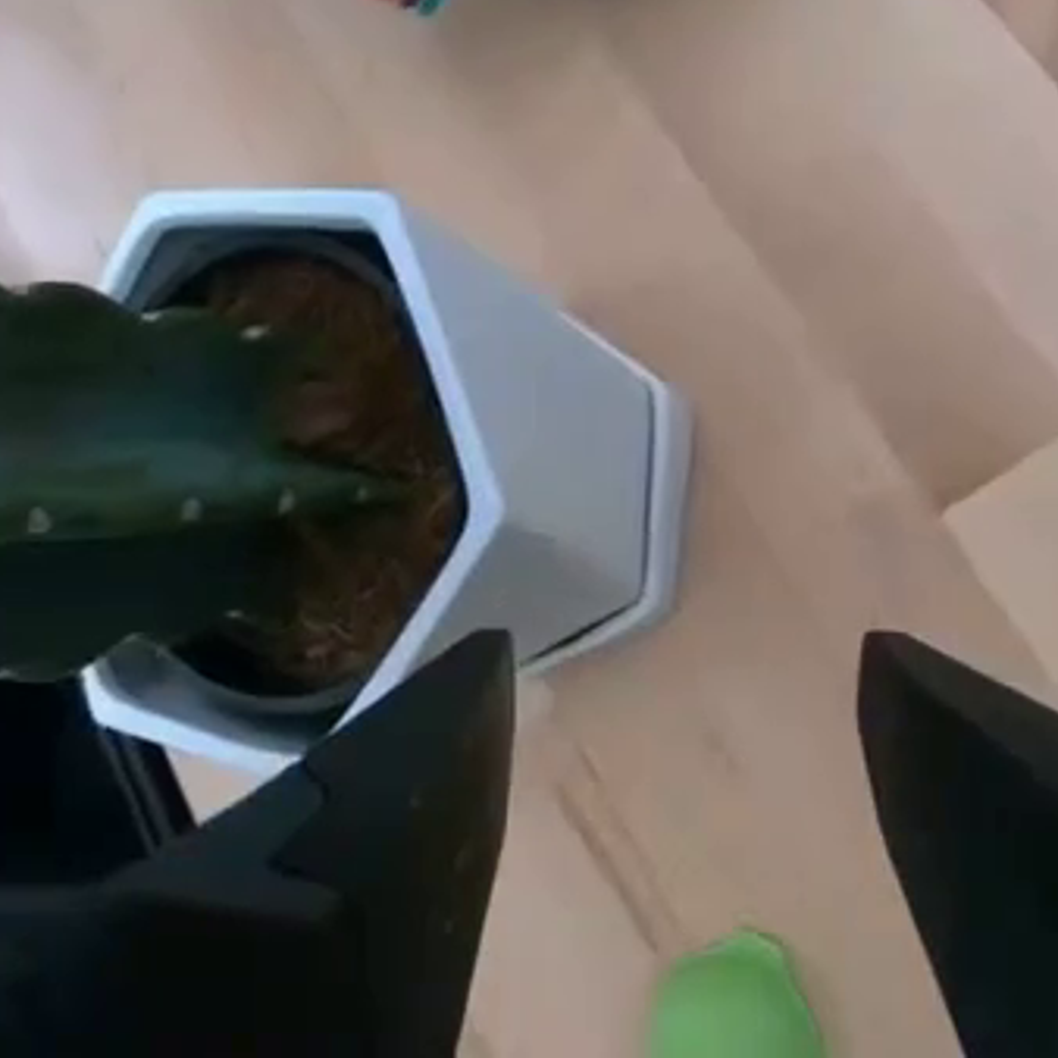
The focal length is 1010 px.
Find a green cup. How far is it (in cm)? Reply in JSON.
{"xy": [737, 1006], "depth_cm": 30.1}
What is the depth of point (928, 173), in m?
0.290
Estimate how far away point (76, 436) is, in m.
0.174
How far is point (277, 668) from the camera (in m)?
0.227
